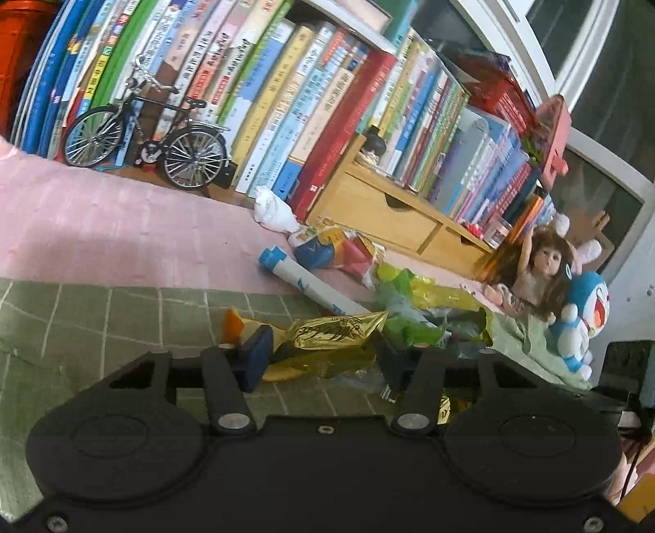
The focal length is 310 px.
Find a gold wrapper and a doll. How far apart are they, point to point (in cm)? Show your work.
Gold wrapper: at (336, 332), depth ≈ 14.6 cm
Doll: at (536, 267), depth ≈ 56.6 cm
Gap across the image ≈ 46.7 cm
Depth gap = 56.6 - 14.6 = 42.0 cm
Total distance = √(gap across the image² + depth gap²) = √(46.7² + 42.0²) = 62.8 cm
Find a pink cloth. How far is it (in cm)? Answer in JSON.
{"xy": [102, 230], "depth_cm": 16.6}
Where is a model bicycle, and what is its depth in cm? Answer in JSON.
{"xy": [149, 144], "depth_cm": 24.7}
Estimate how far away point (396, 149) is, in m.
0.449
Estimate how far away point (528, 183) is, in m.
0.598
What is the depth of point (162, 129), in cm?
24.8
